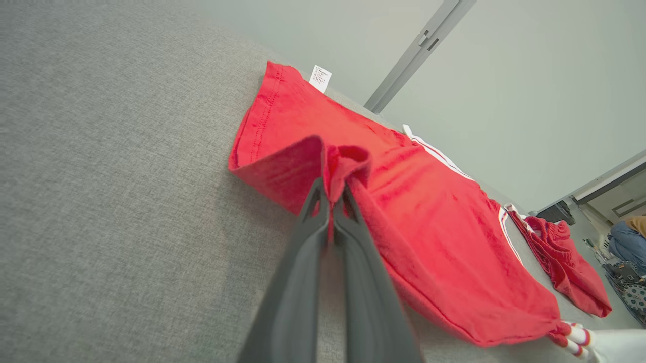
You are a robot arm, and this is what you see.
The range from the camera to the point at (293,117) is 253 mm.
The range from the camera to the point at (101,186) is 134 mm.
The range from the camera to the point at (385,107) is 750 mm.
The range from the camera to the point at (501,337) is 197 mm.
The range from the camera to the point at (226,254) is 147 mm.
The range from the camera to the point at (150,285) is 121 mm.
